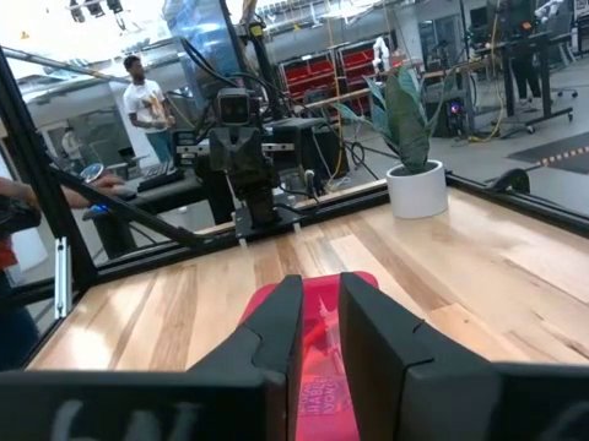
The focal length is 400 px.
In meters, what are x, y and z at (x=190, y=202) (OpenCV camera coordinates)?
(-0.359, -0.061, 1.352)

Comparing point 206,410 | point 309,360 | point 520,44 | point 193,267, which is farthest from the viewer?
point 520,44

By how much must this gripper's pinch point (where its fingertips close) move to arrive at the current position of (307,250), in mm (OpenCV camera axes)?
(15, 30, 542)

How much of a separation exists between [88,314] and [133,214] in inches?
8.44

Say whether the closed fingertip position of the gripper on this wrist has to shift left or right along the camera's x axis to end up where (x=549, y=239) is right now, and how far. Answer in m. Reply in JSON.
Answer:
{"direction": "right", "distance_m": 0.312}

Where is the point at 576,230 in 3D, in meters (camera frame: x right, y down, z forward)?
(0.359, 0.013, 0.520)

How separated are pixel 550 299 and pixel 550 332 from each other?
0.171ft

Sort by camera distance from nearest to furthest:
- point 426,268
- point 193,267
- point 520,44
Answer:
point 426,268, point 193,267, point 520,44

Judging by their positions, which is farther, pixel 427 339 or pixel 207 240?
pixel 207 240

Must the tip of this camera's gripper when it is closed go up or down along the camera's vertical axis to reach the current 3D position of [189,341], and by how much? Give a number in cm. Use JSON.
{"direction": "down", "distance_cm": 12.8}

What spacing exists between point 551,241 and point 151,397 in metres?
0.573

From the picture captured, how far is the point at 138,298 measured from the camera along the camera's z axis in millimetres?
634

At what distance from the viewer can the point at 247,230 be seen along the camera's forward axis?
770mm

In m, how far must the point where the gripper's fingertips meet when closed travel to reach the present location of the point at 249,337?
0.042

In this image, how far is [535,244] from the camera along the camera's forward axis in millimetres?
506

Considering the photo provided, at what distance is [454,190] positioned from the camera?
751 mm

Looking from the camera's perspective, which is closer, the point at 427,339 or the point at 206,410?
the point at 206,410

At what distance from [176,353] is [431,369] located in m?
0.446

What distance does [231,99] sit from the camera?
0.583 m

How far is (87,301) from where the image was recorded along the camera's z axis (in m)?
0.667

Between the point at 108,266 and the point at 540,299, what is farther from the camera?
the point at 108,266

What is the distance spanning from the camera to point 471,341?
0.375 meters

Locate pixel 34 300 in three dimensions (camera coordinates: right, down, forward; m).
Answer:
(-0.476, 0.147, 0.699)

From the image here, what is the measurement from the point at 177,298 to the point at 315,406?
1.193ft

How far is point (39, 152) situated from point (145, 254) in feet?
0.849

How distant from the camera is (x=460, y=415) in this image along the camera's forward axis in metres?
0.046

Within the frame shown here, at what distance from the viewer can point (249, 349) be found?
0.064 meters
